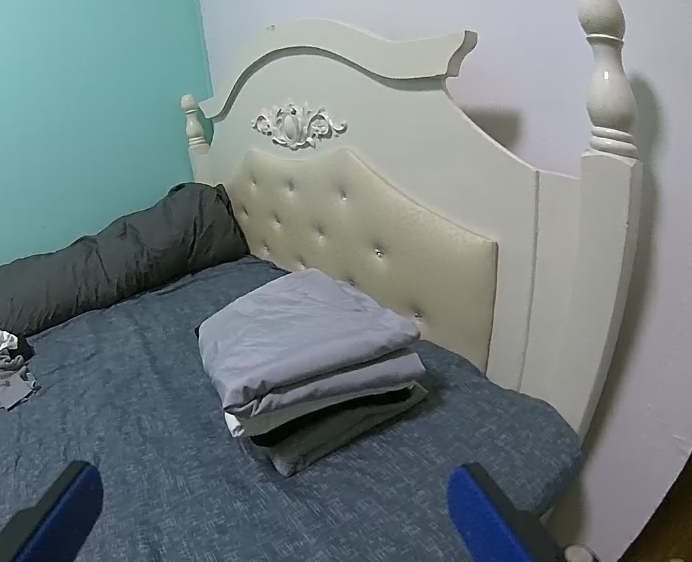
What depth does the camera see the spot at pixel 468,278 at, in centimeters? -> 64.8 cm.
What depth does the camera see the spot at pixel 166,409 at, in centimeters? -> 66.8 cm.
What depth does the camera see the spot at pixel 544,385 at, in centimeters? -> 59.0 cm.
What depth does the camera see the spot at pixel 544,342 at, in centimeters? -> 57.7 cm.
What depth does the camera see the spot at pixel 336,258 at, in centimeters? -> 92.9 cm.
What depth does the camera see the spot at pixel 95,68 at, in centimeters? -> 117.0 cm.
